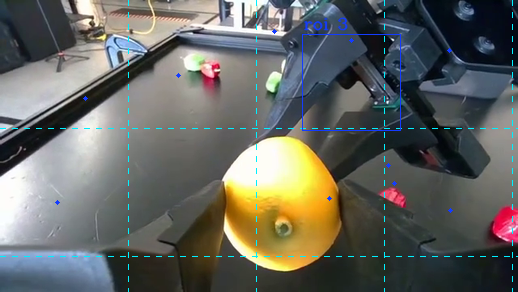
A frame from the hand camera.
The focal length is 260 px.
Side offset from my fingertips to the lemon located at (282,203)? 0.2 cm left.
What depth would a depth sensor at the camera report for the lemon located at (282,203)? 9.5 cm.
